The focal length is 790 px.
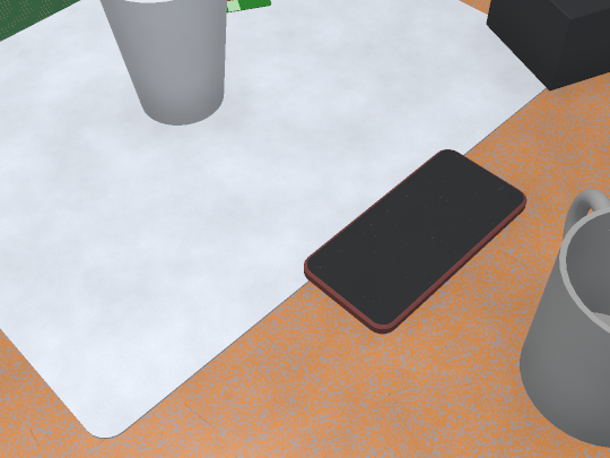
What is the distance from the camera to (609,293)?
444mm

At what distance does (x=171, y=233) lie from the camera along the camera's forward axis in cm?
50.4

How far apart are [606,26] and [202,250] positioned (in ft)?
1.05

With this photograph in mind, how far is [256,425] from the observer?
421 mm

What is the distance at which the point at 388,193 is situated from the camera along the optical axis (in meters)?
0.51

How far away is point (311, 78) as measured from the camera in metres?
0.60

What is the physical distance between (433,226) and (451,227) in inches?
0.44

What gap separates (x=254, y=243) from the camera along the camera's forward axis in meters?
0.50

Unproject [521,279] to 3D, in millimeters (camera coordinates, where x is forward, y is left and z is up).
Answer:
(479, -130, -31)

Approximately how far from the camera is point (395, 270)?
0.47 meters

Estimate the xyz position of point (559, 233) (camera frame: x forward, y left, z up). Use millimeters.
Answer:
(502, -160, -3)

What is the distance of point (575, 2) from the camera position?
0.55 m

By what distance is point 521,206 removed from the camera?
505 millimetres

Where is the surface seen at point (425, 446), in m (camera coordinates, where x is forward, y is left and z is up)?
(0.413, -0.062, -0.113)
